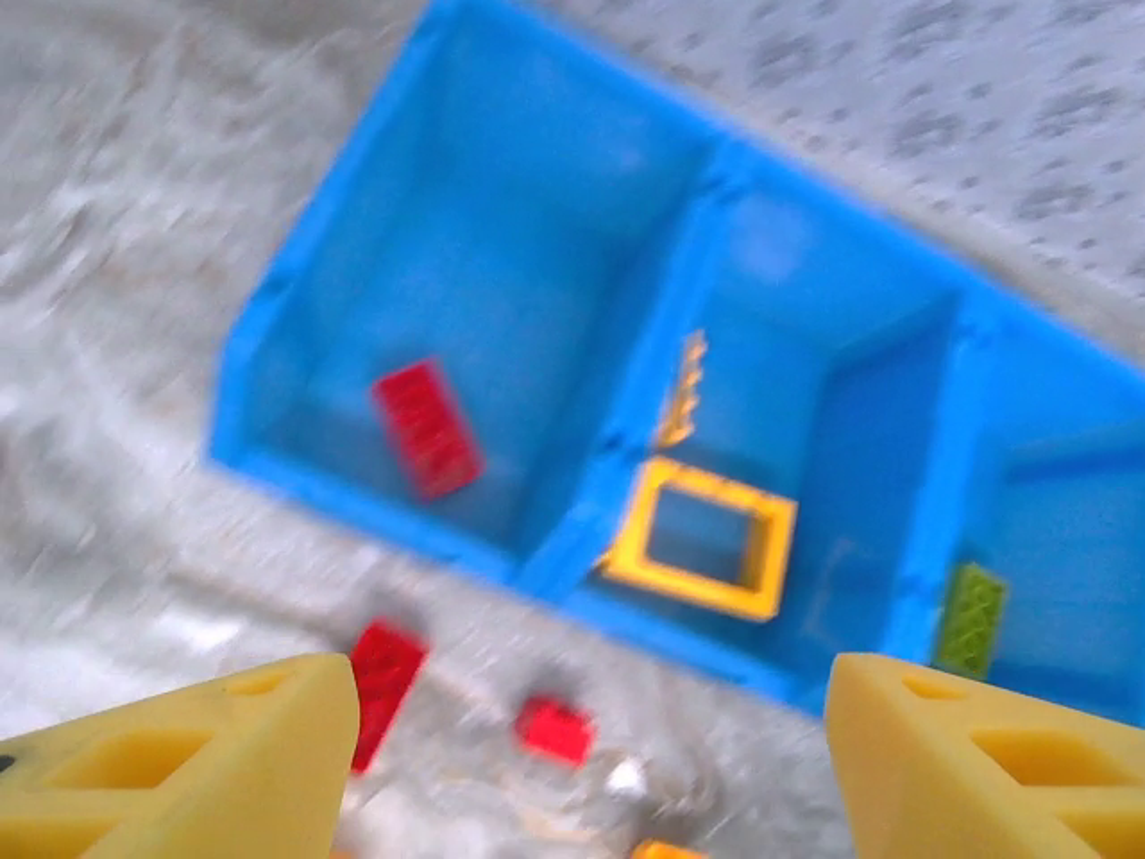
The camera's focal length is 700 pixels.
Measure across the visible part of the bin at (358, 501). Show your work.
Real size: about 24.5 cm
Edges: (633, 644), (840, 198)
Size in pixels = sqrt((840 - 633)^2 + (644 - 198)^2) = 492 px
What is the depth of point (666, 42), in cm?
46.7
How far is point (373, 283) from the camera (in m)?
0.38
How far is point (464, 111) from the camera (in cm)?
37.5
